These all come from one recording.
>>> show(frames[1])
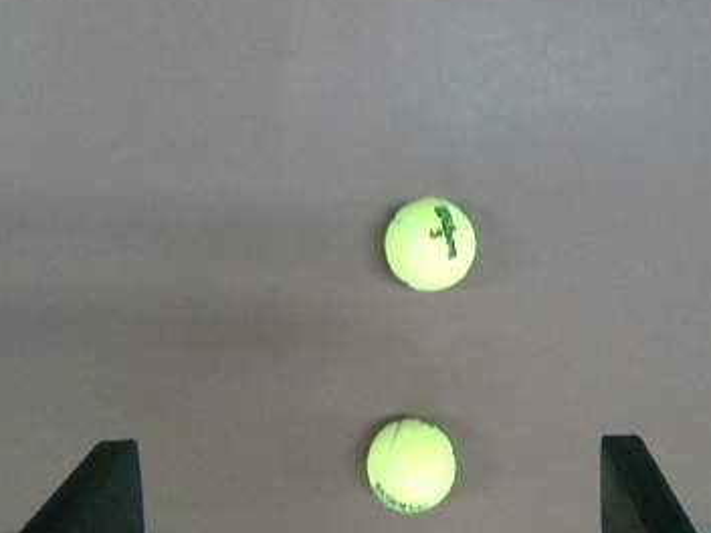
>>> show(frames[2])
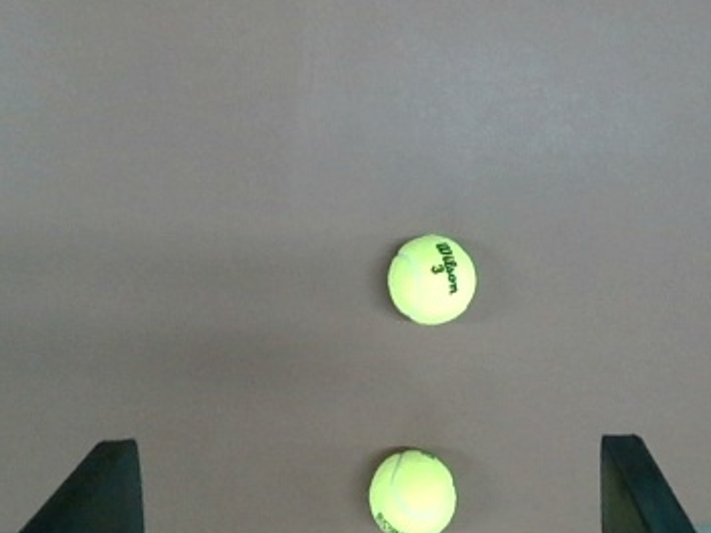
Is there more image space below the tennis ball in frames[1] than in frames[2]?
no
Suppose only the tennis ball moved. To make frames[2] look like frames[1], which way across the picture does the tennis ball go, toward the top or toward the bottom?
toward the bottom
